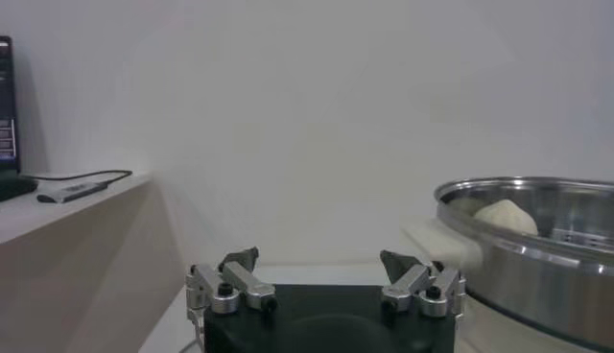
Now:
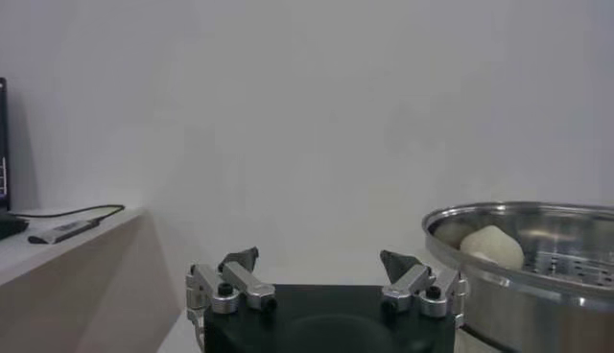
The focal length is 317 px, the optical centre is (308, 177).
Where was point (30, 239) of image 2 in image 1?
[39, 197]
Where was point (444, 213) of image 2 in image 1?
[458, 185]
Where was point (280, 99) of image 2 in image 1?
[291, 66]
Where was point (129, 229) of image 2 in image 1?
[136, 195]
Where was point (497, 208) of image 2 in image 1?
[513, 183]
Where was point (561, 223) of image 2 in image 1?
[579, 200]
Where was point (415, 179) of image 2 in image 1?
[427, 154]
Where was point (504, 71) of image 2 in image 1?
[527, 42]
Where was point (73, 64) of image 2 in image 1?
[79, 24]
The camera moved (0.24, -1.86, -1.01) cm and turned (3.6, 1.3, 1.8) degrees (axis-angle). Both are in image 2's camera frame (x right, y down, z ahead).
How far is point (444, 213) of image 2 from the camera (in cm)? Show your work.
In image 1: (458, 185)
Lens distortion: small
Corrected for the turn = (458, 185) rotated by (-3.6, -1.3, -1.8) degrees = (450, 200)
Parallax in y = 200 - 213 = -13 px
Pixels from centre = 200 - 177 = 23 px
Depth = (focal length * move down - pixels from centre * move ahead) / parallax = (317 * (-1.86) - 23 * (-1.01)) / (-13) = (-589.62 - (-23.23)) / (-13) = -566.39 / (-13) = 43.6 cm
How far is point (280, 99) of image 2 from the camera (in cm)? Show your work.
In image 1: (291, 66)
Lens distortion: small
Corrected for the turn = (291, 66) rotated by (-3.6, -1.3, -1.8) degrees = (281, 88)
Parallax in y = 88 - 99 = -11 px
Pixels from centre = 88 - 177 = -89 px
Depth = (focal length * move down - pixels from centre * move ahead) / parallax = (317 * (-1.86) - (-89) * (-1.01)) / (-11) = (-589.62 - 89.89) / (-11) = -679.51 / (-11) = 61.8 cm
